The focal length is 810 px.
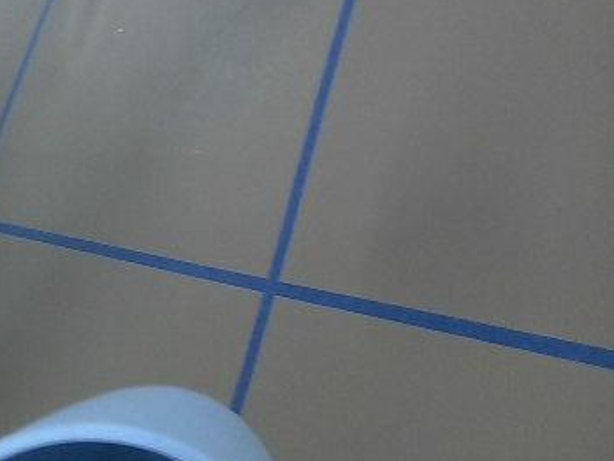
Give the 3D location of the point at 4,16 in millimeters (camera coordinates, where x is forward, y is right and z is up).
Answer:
(843, -327, 231)

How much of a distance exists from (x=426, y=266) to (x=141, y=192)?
0.258 m

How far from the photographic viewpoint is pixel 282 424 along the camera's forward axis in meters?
0.521

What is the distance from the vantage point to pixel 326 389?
0.514 m

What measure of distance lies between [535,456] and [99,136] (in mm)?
444

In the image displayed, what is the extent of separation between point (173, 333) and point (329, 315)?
5.03 inches

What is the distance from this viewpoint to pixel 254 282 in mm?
568

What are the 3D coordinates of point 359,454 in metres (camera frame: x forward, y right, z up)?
(0.490, 0.030, -0.131)

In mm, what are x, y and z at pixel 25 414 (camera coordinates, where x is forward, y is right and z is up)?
(637, -222, -145)

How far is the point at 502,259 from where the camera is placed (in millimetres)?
485

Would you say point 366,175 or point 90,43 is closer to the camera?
point 366,175

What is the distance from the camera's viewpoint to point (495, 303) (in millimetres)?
479

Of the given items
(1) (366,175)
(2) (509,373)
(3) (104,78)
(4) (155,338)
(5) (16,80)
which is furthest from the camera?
(5) (16,80)

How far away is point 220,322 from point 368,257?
0.386ft

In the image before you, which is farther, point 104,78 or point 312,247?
point 104,78

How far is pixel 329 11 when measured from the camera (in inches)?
24.17

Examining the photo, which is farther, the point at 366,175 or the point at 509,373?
the point at 366,175

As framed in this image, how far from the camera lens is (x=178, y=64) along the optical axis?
0.680m

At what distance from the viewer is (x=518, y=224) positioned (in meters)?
0.487

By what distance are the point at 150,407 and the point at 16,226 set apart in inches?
23.46

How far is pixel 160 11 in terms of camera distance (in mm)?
715

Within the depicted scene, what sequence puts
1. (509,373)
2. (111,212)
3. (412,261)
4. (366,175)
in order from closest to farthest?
1. (509,373)
2. (412,261)
3. (366,175)
4. (111,212)
